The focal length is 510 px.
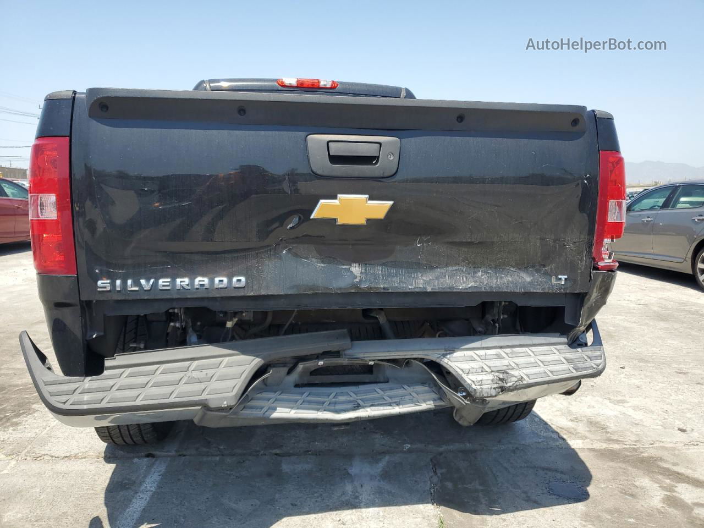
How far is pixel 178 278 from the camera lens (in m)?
2.23

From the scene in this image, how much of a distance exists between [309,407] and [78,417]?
38.5 inches

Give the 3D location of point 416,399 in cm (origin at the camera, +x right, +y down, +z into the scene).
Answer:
(32, 67, 250)

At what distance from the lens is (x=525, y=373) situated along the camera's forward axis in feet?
7.98

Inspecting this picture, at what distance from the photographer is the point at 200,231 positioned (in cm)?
221

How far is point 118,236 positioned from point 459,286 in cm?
157

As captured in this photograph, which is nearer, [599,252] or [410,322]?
[599,252]

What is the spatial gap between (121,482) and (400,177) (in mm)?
2280

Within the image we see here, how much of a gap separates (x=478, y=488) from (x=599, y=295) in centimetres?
125

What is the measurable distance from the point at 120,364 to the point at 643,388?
415cm

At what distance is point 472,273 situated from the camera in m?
2.47

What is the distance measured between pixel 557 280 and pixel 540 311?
444 mm

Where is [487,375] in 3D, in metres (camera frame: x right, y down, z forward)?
(0.64, 0.53, 2.40)

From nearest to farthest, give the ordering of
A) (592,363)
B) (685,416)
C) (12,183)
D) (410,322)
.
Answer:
(592,363)
(410,322)
(685,416)
(12,183)

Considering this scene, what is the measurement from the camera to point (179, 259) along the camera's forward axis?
2.23 m

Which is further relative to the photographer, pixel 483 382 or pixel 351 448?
pixel 351 448

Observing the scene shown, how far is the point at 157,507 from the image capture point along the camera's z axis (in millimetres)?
2617

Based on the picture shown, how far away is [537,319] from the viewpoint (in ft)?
9.64

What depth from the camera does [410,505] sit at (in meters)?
2.66

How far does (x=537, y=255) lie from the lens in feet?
8.20

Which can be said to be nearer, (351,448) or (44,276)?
(44,276)

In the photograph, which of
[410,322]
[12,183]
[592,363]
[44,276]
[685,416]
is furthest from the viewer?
[12,183]

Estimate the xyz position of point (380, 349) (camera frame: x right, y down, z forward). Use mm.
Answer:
(142, 419, 2482)
